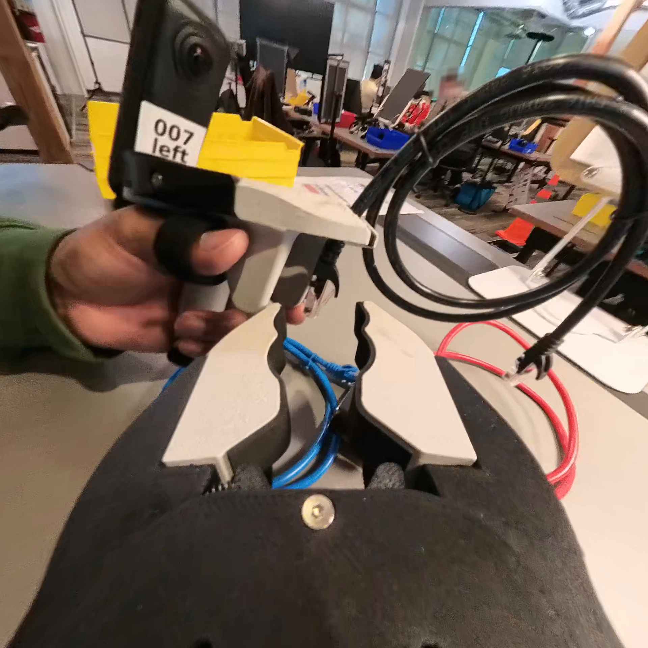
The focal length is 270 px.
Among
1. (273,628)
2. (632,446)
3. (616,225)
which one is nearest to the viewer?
(273,628)

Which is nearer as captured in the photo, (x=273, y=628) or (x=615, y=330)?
(x=273, y=628)

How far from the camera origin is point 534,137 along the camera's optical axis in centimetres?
396.5

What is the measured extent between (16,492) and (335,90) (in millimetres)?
2227

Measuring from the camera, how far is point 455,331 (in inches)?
10.88

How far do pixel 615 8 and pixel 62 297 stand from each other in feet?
26.304

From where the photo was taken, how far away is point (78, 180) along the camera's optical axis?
454mm

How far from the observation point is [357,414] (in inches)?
2.93

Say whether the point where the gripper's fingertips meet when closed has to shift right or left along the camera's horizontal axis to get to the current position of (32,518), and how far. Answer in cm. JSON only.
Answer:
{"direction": "left", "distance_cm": 15.9}

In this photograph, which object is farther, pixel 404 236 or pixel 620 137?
pixel 404 236

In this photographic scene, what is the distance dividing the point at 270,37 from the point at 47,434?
6044 millimetres

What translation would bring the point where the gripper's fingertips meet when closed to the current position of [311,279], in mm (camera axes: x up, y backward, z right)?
(17, -10, -6)

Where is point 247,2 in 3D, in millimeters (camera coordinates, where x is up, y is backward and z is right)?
(4679, -3953, -1107)

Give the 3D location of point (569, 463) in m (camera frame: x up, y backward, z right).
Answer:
(-0.103, -0.201, 0.182)

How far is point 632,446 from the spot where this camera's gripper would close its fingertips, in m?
0.326

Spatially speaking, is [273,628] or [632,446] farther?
[632,446]

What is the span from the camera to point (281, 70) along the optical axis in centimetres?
220.7

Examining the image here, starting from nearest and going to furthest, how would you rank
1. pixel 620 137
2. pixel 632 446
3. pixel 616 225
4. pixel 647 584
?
pixel 620 137 → pixel 616 225 → pixel 647 584 → pixel 632 446

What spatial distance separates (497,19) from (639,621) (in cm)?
800.2

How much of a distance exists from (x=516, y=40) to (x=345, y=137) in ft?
18.036

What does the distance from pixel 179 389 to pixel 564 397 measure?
287 mm

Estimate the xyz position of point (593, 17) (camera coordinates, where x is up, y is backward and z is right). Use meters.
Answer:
(5.070, -4.491, 4.446)

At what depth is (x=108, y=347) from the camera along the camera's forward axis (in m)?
0.166

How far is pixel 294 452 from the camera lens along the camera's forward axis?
0.649 ft

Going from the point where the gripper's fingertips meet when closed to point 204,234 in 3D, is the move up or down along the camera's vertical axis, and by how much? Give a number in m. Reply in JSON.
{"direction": "up", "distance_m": 0.030}

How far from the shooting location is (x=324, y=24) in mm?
4265

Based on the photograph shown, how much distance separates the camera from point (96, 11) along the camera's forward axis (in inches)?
150.48
